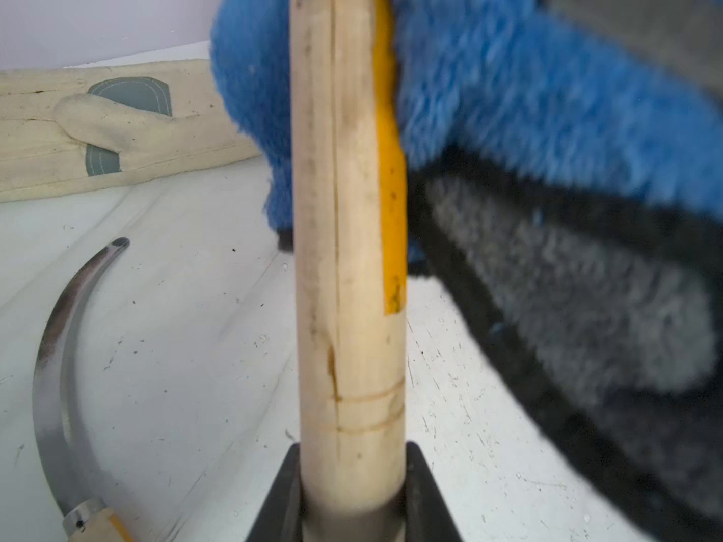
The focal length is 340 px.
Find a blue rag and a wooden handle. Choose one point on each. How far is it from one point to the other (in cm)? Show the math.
Blue rag: at (517, 89), depth ≈ 5.2 cm
Wooden handle: at (347, 157), depth ≈ 6.1 cm
Difference in the image plane ≈ 2.7 cm
Depth difference = 6.1 − 5.2 = 0.9 cm
Distance = √(difference in the image plane² + depth difference²) = √(2.7² + 0.9²) = 2.8 cm
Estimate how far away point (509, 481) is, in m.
0.217
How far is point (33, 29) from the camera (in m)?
0.317
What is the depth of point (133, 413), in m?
0.207
